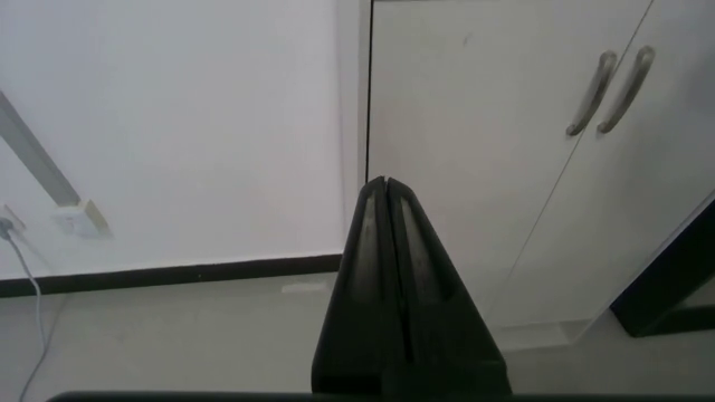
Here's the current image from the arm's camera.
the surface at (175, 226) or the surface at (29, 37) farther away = the surface at (175, 226)
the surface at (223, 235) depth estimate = 794mm
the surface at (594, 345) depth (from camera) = 815mm
